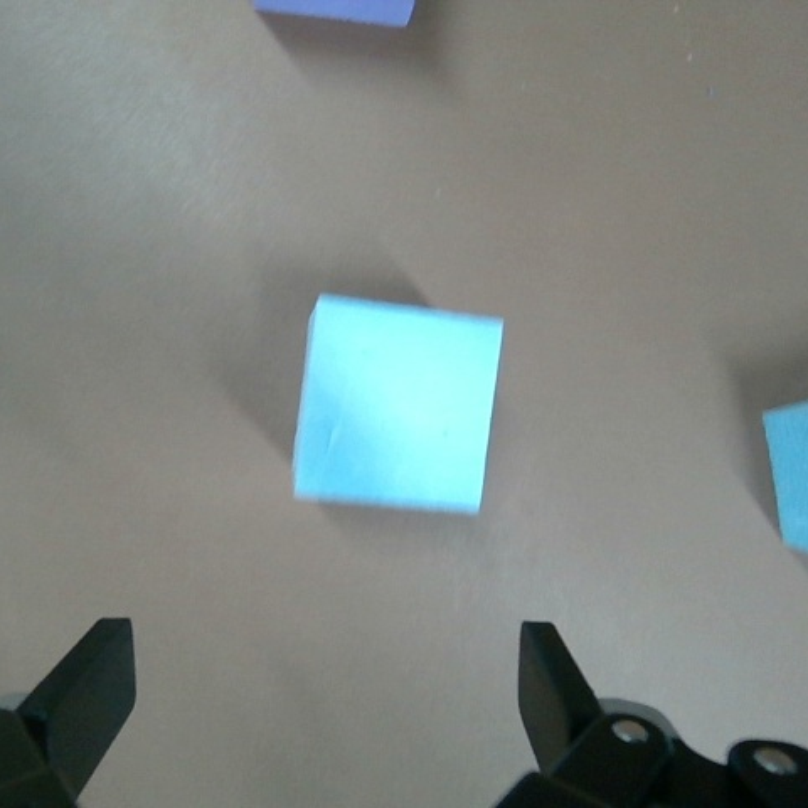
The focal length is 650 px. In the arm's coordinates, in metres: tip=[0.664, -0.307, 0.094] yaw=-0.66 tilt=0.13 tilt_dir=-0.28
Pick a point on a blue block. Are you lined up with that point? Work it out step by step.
Blue block: at (399, 401)
Going straight down, the gripper lands at: (311, 555)
Offset right in the image: about 0.027 m
Offset up in the image: about 0.064 m
Image right, in the arm's axes = (cos(yaw), sin(yaw)) = (cos(-0.66), sin(-0.66)) = (0.790, -0.613)
Image up, in the arm's axes = (-sin(yaw), cos(yaw)) = (0.613, 0.790)
Move = offset right * image right + offset up * image up = 0.027 * (0.790, -0.613) + 0.064 * (0.613, 0.790) = (0.061, 0.034) m
Target = tip + move = (0.664, -0.307) + (0.061, 0.034) = (0.725, -0.273) m
Length of the move = sqrt(0.061^2 + 0.034^2) = 0.070 m
Lined up (within 0.02 m)? 0.070 >= 0.02, so no
